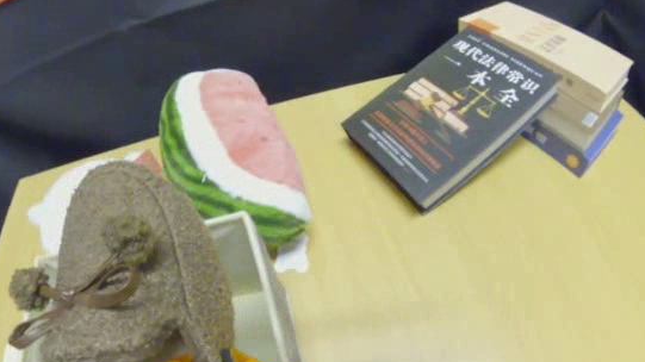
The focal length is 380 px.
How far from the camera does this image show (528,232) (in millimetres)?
418

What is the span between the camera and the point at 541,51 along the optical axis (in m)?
0.47

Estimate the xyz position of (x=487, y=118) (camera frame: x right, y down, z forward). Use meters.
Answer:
(0.209, -0.086, 0.441)

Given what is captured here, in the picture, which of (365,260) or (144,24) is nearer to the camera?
(365,260)

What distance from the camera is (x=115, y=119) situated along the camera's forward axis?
646mm

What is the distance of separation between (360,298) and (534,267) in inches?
8.29

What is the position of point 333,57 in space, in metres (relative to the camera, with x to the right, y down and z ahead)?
(0.030, -0.270, 0.708)

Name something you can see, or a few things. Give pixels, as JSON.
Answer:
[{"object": "open box", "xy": [258, 249]}]

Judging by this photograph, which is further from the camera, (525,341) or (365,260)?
(365,260)

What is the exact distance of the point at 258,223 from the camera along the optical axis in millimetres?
366

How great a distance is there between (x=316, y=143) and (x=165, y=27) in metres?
0.34

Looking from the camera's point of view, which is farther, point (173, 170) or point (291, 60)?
point (291, 60)

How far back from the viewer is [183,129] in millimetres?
385

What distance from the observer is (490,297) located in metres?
0.37

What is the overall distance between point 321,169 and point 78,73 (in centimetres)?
46.9

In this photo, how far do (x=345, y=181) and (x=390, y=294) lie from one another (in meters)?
0.19

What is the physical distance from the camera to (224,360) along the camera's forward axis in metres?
0.12

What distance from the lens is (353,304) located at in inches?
15.15
